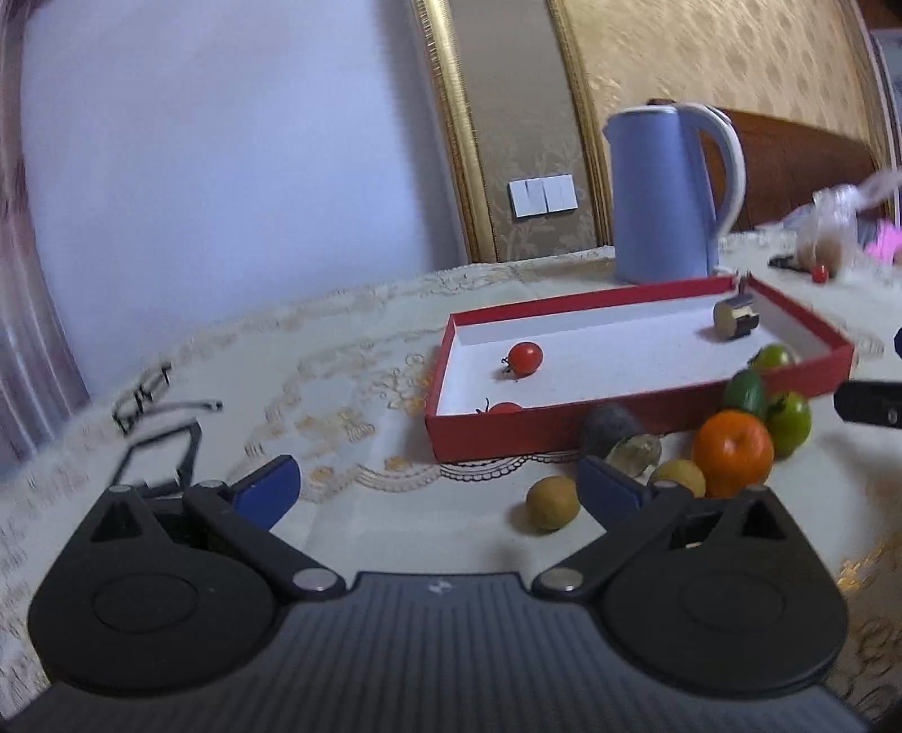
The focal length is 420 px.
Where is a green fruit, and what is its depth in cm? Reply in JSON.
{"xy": [747, 393], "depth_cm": 17.5}
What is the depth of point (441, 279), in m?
0.698
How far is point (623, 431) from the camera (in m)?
0.192
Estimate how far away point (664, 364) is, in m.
0.295
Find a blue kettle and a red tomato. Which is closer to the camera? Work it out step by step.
Blue kettle: at (668, 230), depth ≈ 43.6 cm
Red tomato: at (524, 357), depth ≈ 31.8 cm
Depths: 31.8 < 43.6
Closer: red tomato
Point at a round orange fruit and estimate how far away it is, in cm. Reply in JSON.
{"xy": [734, 446], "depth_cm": 15.6}
